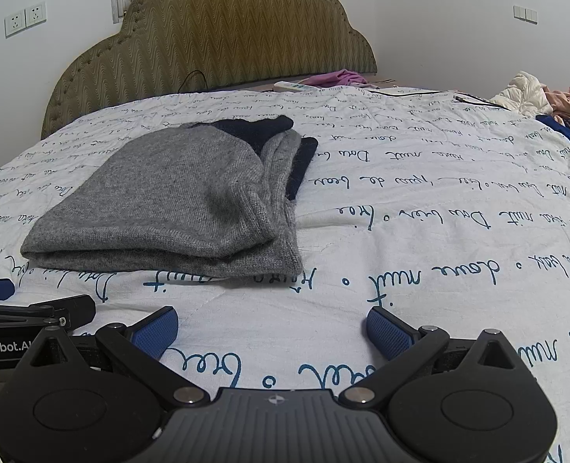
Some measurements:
closer: the point at [36, 155] or the point at [51, 89] - the point at [36, 155]
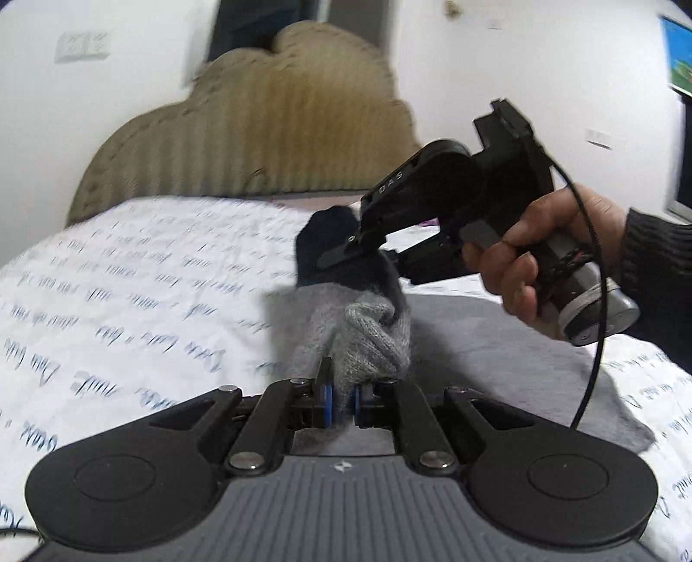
closer: the point at [213, 43] or the point at [486, 82] - the point at [213, 43]
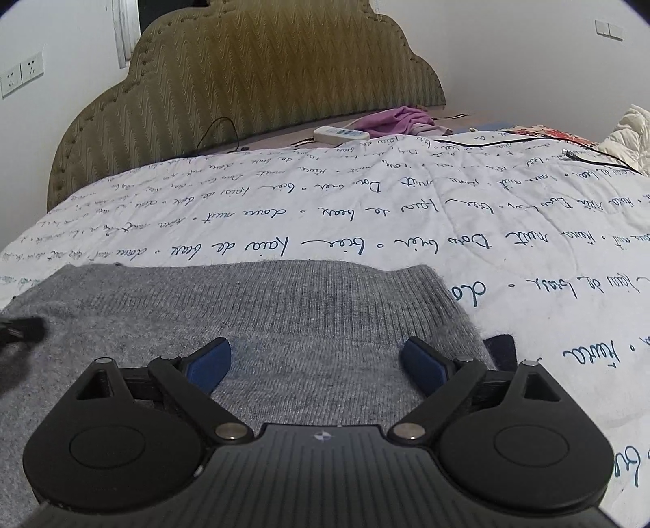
closer: the point at [319, 130] or the point at [334, 42] - the point at [319, 130]
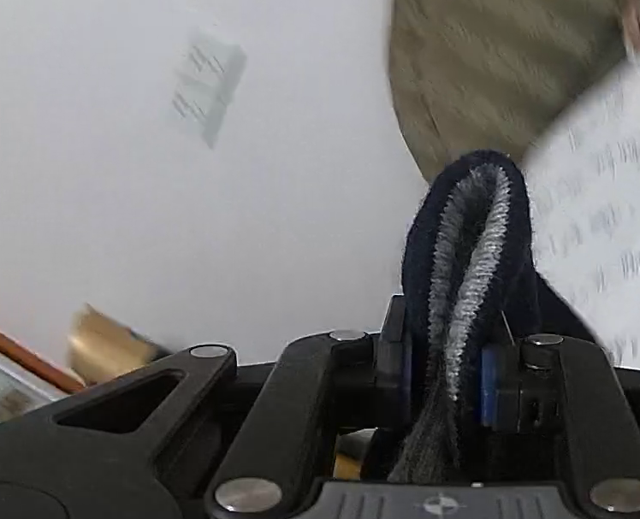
closer: the point at [244, 454] or the point at [216, 325] - the point at [244, 454]
